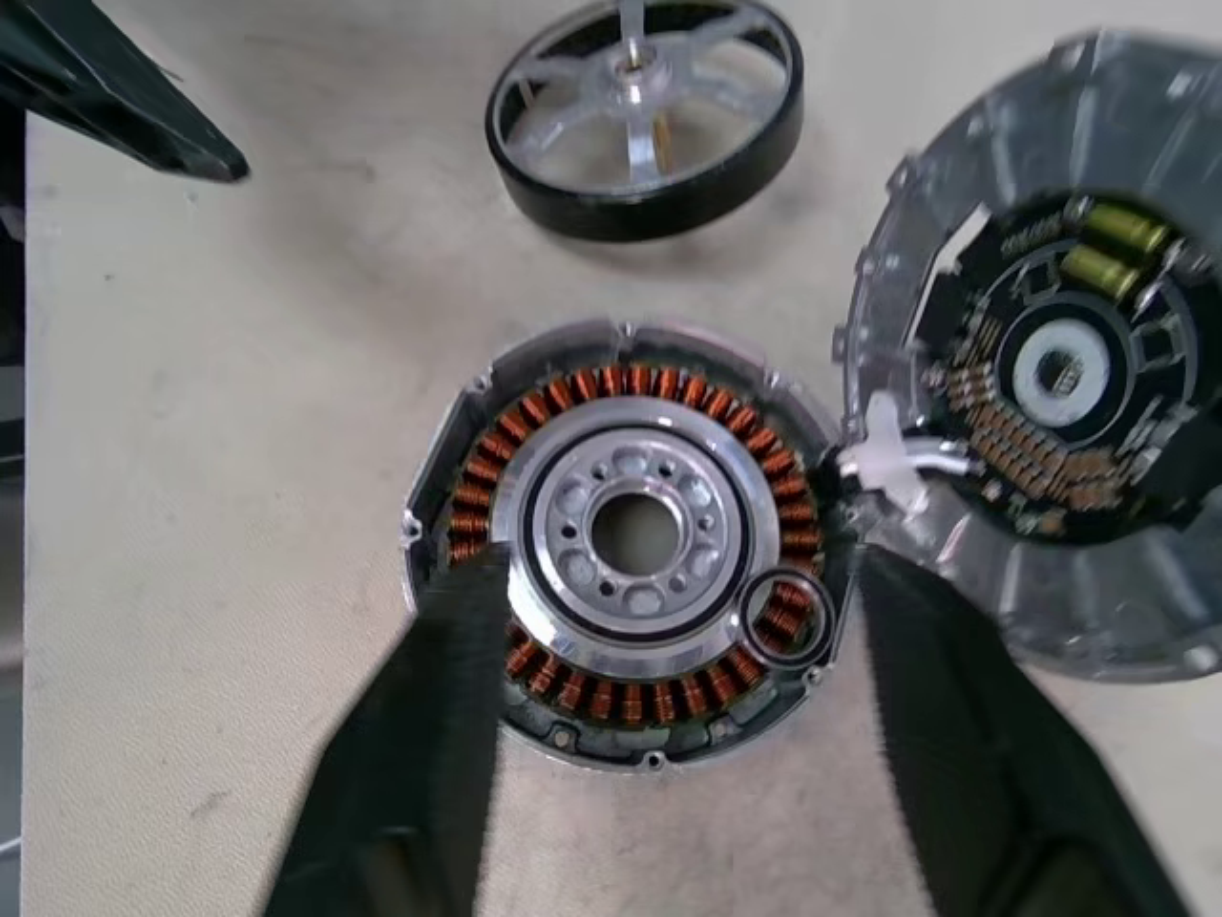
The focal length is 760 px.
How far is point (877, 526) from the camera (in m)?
0.15
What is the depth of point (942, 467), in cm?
13.5
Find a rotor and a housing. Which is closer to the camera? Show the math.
Rotor: at (644, 115), depth ≈ 18.3 cm
Housing: at (631, 537), depth ≈ 15.4 cm
Depths: 15.4 < 18.3
Closer to the camera: housing
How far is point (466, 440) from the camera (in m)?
0.16
